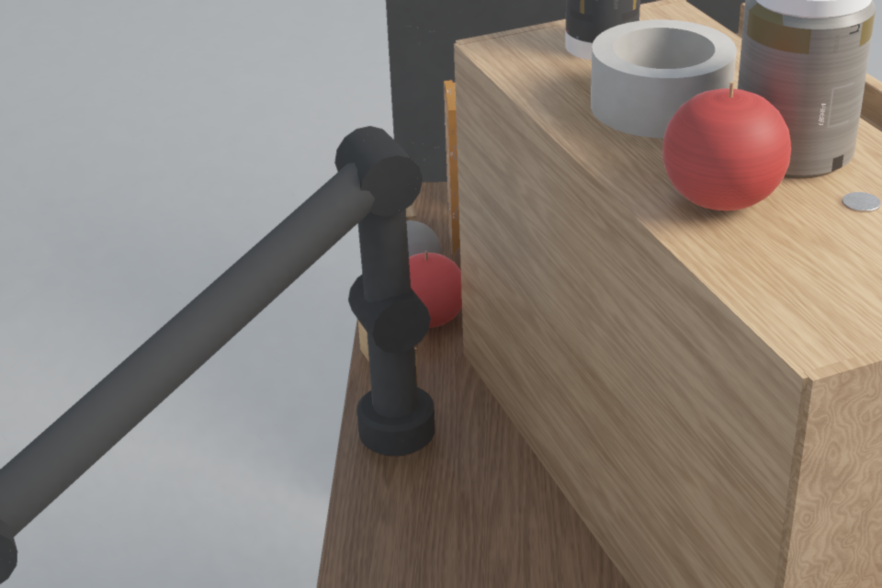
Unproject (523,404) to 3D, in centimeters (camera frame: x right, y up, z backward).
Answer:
(7.3, -9.8, -123.1)

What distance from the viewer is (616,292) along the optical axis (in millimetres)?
988

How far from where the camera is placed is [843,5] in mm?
897

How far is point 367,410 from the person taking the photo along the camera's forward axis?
4.054ft

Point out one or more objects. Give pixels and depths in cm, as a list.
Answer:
- coin (861, 202): 93.4 cm

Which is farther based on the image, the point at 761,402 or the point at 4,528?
the point at 4,528

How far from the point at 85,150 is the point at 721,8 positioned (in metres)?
2.28

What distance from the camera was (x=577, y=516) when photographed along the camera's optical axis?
1.16 metres

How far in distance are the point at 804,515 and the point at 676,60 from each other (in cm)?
40.3

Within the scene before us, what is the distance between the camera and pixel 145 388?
980 mm

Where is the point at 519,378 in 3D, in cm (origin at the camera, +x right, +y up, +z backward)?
(6.9, -7.5, -122.4)

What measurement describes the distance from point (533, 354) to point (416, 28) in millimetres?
859

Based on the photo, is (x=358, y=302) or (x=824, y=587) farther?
(x=358, y=302)

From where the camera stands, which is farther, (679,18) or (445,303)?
(445,303)

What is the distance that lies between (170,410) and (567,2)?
1830 mm

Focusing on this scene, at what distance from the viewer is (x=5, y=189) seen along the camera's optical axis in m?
3.57

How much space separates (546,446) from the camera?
1.20 meters

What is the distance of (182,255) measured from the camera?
10.735 feet
